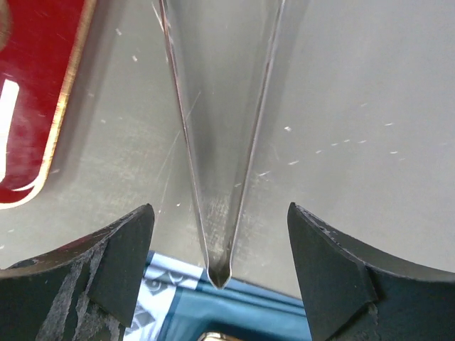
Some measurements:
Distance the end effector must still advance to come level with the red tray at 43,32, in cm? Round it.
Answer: 12 cm.
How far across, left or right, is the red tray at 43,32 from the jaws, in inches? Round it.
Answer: Left 5 in.
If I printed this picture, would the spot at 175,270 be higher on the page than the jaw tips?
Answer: No.
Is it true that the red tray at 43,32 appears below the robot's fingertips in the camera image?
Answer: No.
